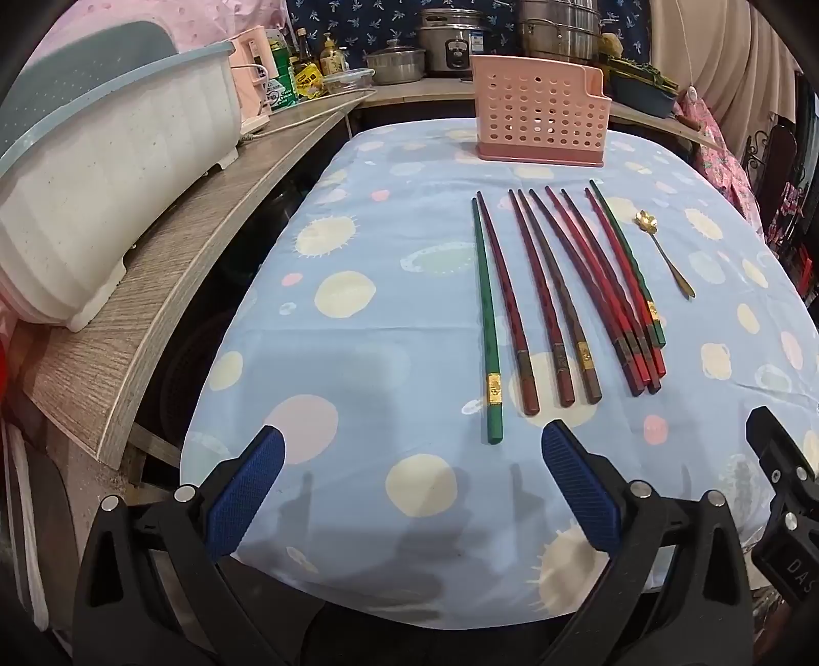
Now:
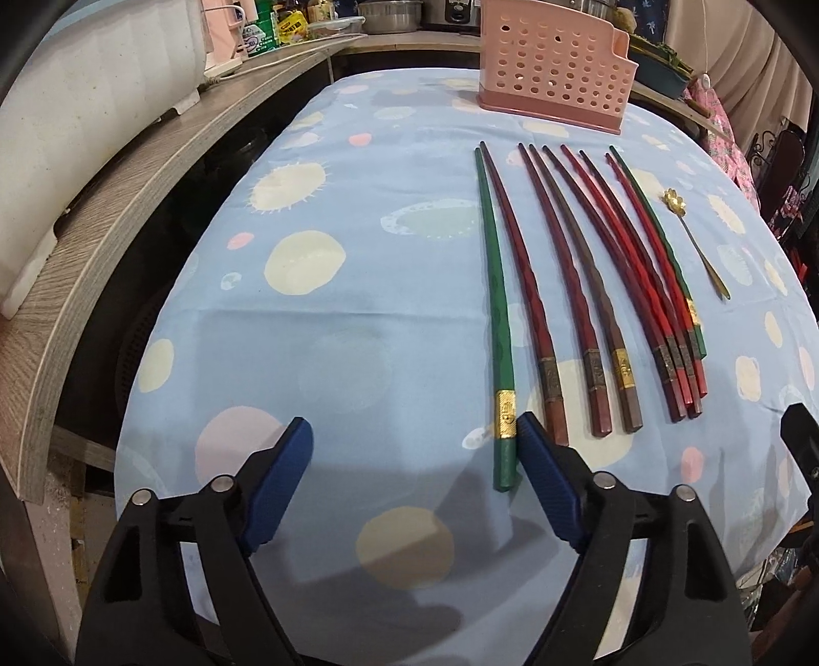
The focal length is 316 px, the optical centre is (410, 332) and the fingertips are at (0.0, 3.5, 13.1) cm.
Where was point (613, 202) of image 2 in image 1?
[586, 231]
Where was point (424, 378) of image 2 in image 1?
[434, 369]
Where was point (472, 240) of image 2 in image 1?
[469, 272]
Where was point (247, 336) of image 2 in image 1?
[304, 347]
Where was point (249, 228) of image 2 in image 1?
[298, 269]
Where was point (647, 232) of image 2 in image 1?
[615, 252]
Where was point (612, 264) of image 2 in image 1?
[581, 281]
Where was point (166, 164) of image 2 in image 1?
[229, 216]
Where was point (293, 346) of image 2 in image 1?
[338, 352]
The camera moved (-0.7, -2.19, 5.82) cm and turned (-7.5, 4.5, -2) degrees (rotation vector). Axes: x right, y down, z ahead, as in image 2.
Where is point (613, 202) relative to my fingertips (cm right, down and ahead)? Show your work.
Match in image 1: (586, 231)
Lens distortion: too large to triangulate
Estimated depth ≈ 18.8 cm
Right of the camera ≈ 15.4 cm
Down from the camera ≈ -9.9 cm
From the fingertips = (right, down, depth) − fingertips = (15.4, -9.9, 18.8) − (0.0, 3.5, 13.1) = (15.4, -13.4, 5.7) cm
Would the fingertips close on that exact spot? no
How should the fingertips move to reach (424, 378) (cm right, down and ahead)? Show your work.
Match in image 1: (434, 369)
Lens distortion: small
With the camera's turn undone = (434, 369) rotated by (7.5, -4.5, 2) degrees = (408, 328)
Disparity in y = 328 − 378 = -50 px
Pixels from centre = 328 − 332 = -4 px
Depth = (focal length × move down − pixels from centre × move ahead) ÷ disparity = (316 × (-2.19) − (-4) × 5.82) ÷ (-50) = (-692.04 − (-23.28)) ÷ (-50) = -668.76 ÷ (-50) = 13.4 cm
Right of the camera = (x − centre x) × depth ÷ focal length = (424 − 410) × 13.4 ÷ 316 = 0.6 cm
Down from the camera = (y − centre y) × depth ÷ focal length = (378 − 332) × 13.4 ÷ 316 = 2.0 cm
From the fingertips = (right, down, depth) − fingertips = (0.6, 2.0, 13.4) − (0.0, 3.5, 13.1) = (0.6, -1.5, 0.3) cm
Would the fingertips close on that exact spot? maybe
